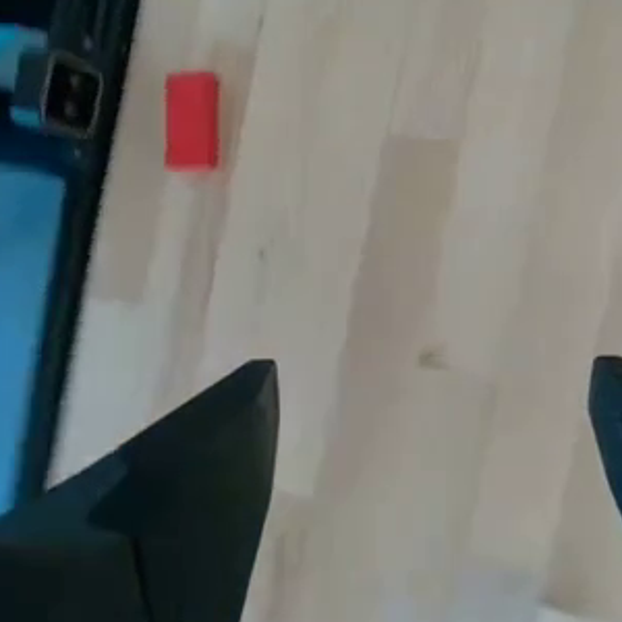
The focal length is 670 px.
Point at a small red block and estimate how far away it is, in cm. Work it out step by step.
Location: (193, 86)
Edge pixels: (192, 71), (192, 168)
Size in pixels = 168 − 71 = 97 px
Real size ≈ 6.5 cm
Distance = focal length × real size ÷ size in pixels = 670 × 6.5 ÷ 97 = 44.9 cm
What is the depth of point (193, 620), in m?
0.069
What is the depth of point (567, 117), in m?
0.379
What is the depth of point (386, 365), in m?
0.404
